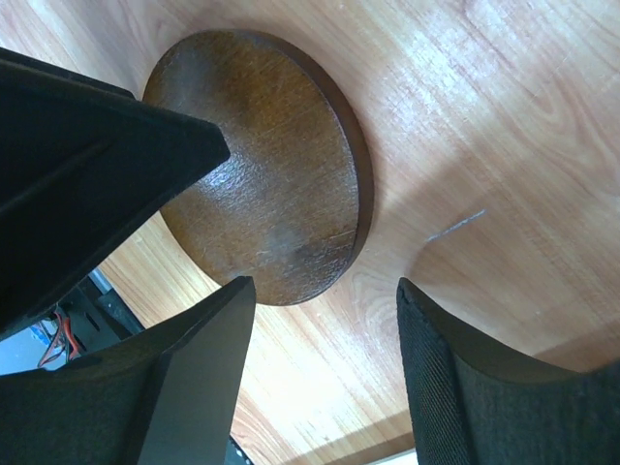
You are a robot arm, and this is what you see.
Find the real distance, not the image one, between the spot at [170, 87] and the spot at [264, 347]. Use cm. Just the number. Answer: 13
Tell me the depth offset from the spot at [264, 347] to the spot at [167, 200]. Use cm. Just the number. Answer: -9
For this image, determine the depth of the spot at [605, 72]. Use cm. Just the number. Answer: 10
